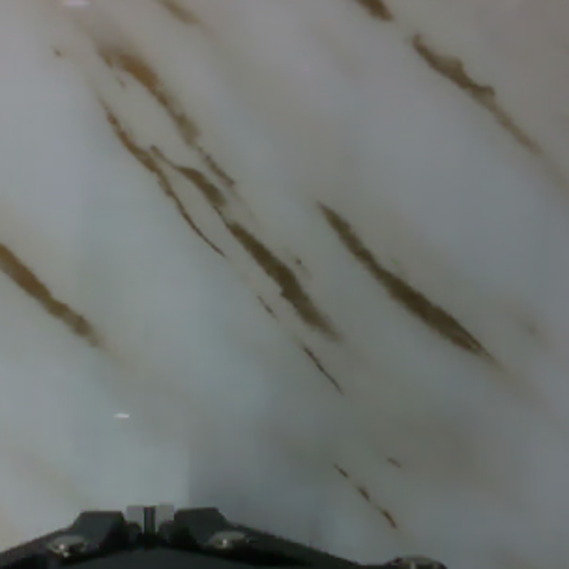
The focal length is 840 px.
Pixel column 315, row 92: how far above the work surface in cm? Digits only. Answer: 0.0
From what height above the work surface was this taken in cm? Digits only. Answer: 27.1
